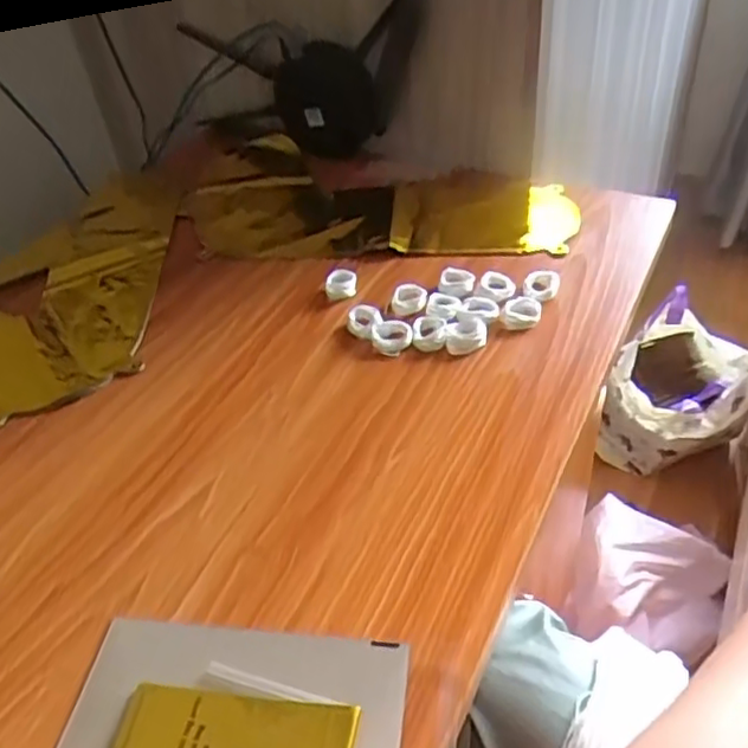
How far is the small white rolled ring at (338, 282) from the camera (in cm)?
59.6
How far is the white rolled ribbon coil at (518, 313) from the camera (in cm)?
55.0
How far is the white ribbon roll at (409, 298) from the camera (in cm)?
57.5
